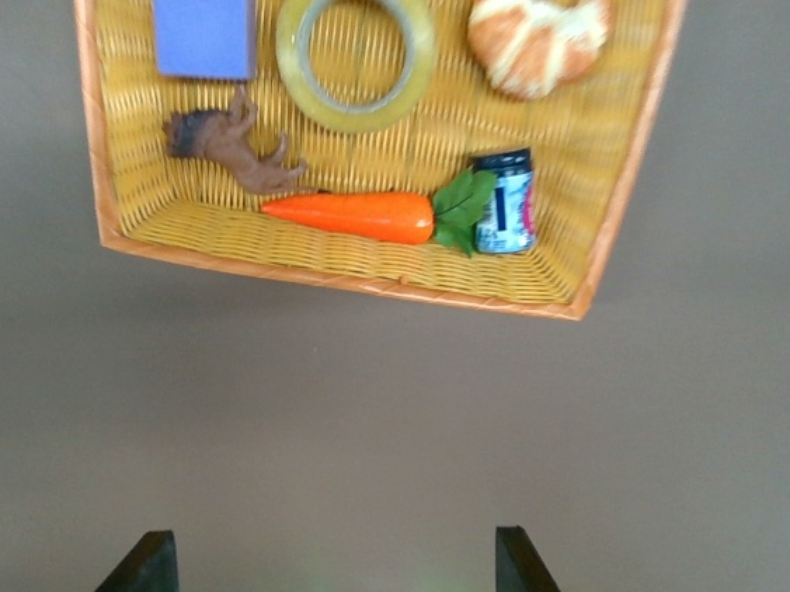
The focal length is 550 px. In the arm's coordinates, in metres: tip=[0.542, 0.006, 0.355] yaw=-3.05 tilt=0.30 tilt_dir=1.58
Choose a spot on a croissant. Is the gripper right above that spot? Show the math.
Croissant: at (533, 45)
Going straight down, the gripper lands at: (365, 263)
Offset right in the image ≈ 0.120 m
Offset up in the image ≈ 0.157 m
Image right, in the arm's axes = (cos(yaw), sin(yaw)) = (cos(-3.05), sin(-3.05)) = (-0.996, -0.091)
Image up, in the arm's axes = (-sin(yaw), cos(yaw)) = (0.091, -0.996)
Move = offset right × image right + offset up × image up = 0.120 × (-0.996, -0.091) + 0.157 × (0.091, -0.996) = (-0.105, -0.167) m
Goal = tip + move = (0.542, 0.006) + (-0.105, -0.167) = (0.437, -0.161) m
Distance to move = √((-0.105)² + (-0.167)²) = 0.197 m
Lined up (within 0.02 m)? 0.197 ≥ 0.02, so no
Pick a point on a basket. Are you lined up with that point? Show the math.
Basket: at (166, 209)
Going straight down, the gripper lands at: (365, 263)
Offset right in the image ≈ -0.164 m
Offset up in the image ≈ 0.041 m
Image right, in the arm's axes = (cos(yaw), sin(yaw)) = (cos(-3.05), sin(-3.05)) = (-0.996, -0.091)
Image up, in the arm's axes = (-sin(yaw), cos(yaw)) = (0.091, -0.996)
Move = offset right × image right + offset up × image up = -0.164 × (-0.996, -0.091) + 0.041 × (0.091, -0.996) = (0.167, -0.026) m
Goal = tip + move = (0.542, 0.006) + (0.167, -0.026) = (0.709, -0.020) m
Distance to move = √(0.167² + (-0.026)²) = 0.169 m
Lined up (within 0.02 m)? 0.169 ≥ 0.02, so no
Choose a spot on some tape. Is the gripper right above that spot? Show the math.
Tape: at (293, 21)
Going straight down, the gripper lands at: (365, 263)
Offset right in the image ≈ -0.046 m
Offset up in the image ≈ 0.173 m
Image right, in the arm's axes = (cos(yaw), sin(yaw)) = (cos(-3.05), sin(-3.05)) = (-0.996, -0.091)
Image up, in the arm's axes = (-sin(yaw), cos(yaw)) = (0.091, -0.996)
Move = offset right × image right + offset up × image up = -0.046 × (-0.996, -0.091) + 0.173 × (0.091, -0.996) = (0.062, -0.168) m
Goal = tip + move = (0.542, 0.006) + (0.062, -0.168) = (0.604, -0.162) m
Distance to move = √(0.062² + (-0.168)²) = 0.179 m
Lined up (within 0.02 m)? 0.179 ≥ 0.02, so no
